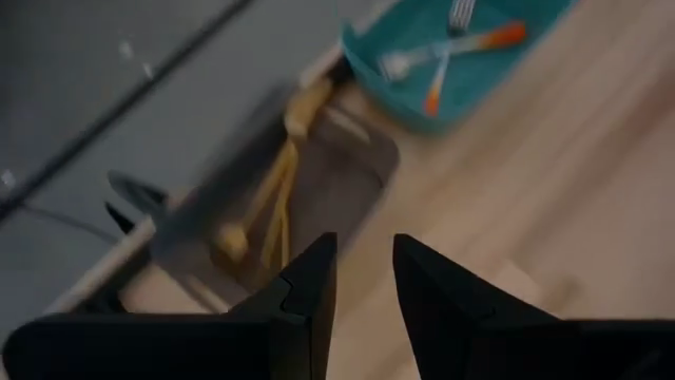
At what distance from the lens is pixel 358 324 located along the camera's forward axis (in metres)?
0.322

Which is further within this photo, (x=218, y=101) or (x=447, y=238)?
(x=218, y=101)

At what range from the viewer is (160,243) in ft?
1.058

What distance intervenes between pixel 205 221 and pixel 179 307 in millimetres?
89

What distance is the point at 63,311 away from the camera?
13.15 inches

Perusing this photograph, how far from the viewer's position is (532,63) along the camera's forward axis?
374 millimetres

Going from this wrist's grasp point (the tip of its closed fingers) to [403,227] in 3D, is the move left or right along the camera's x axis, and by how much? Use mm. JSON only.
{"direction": "right", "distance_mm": 54}

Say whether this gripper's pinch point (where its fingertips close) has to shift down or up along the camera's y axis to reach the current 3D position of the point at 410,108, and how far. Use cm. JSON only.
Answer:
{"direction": "up", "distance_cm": 9.1}

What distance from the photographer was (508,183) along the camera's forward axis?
0.343 m

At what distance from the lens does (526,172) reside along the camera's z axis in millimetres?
343

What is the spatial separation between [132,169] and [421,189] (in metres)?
1.354

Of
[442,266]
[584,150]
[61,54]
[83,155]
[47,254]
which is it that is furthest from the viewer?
[61,54]

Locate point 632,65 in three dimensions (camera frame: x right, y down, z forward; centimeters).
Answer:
(31.3, -13.6, 36.1)

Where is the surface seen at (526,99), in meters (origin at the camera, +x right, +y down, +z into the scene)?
(0.201, -0.100, 0.363)

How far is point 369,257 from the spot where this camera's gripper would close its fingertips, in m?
0.233

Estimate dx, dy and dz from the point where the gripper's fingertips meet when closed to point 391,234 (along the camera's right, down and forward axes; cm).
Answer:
(4.2, 2.2, 23.2)

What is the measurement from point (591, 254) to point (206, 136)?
1321mm

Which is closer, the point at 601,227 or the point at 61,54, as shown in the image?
the point at 601,227

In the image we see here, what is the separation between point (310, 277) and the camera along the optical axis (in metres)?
0.074

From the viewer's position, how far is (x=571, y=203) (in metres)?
0.331

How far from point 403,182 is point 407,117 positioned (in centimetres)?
6.9

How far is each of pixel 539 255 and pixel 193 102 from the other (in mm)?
1409

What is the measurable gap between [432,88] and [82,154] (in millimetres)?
1544

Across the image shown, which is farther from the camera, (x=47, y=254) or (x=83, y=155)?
(x=83, y=155)

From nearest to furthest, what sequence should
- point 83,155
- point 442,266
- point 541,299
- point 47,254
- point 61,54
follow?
point 442,266 → point 541,299 → point 47,254 → point 83,155 → point 61,54

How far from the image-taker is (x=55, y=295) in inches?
49.09

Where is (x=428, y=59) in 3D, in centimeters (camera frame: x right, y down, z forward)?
(10.0, -15.1, 38.4)
